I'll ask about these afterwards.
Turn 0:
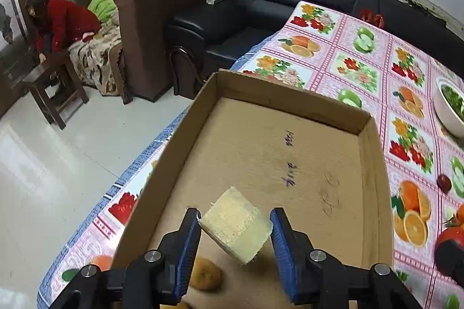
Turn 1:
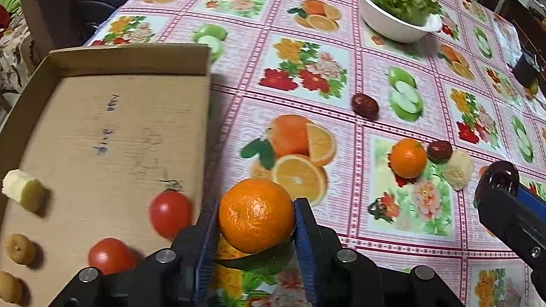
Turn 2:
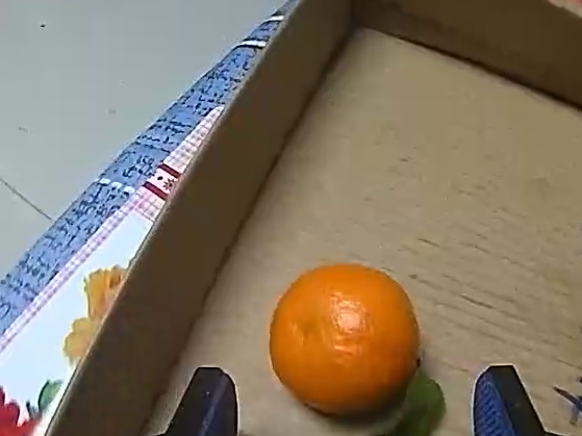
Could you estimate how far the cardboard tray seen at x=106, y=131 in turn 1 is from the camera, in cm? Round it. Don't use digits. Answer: twenty-two centimetres
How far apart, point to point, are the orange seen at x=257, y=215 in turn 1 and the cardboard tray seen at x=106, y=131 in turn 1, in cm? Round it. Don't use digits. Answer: nineteen centimetres
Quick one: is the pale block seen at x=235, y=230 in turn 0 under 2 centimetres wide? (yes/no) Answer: no
